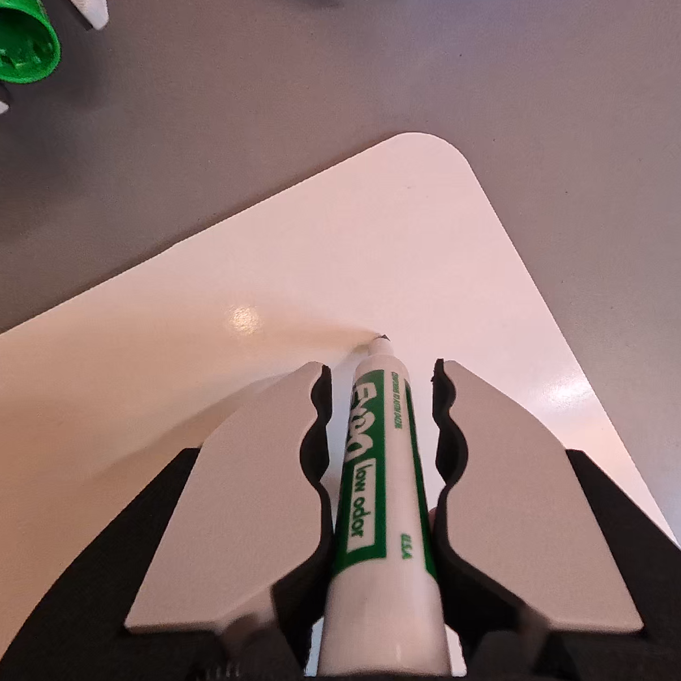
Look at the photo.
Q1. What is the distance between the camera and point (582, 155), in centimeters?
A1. 17.7 cm

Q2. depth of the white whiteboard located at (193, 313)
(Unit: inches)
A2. 6.6 in

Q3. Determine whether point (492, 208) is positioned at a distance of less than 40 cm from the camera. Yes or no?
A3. yes

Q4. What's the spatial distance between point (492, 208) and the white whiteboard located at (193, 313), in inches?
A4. 4.6 in

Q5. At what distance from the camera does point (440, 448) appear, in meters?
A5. 0.101 m

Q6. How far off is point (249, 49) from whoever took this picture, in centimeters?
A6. 18.5 cm

